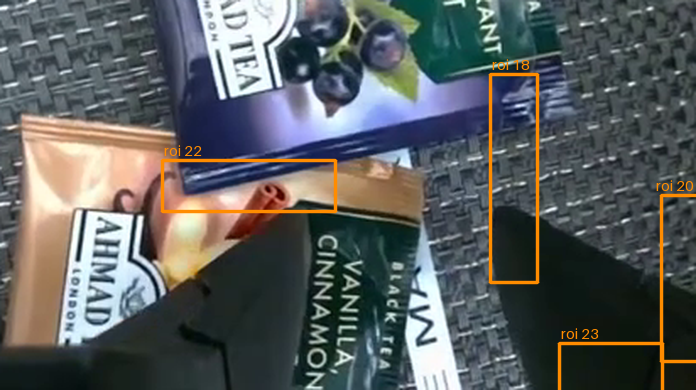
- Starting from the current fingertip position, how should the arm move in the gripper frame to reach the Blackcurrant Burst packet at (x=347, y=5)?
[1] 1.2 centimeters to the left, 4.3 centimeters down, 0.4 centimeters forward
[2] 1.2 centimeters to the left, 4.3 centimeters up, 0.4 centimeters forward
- [2]
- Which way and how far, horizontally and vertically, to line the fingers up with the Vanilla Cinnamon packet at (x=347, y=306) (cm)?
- 1.2 centimeters to the left, 1.1 centimeters down.
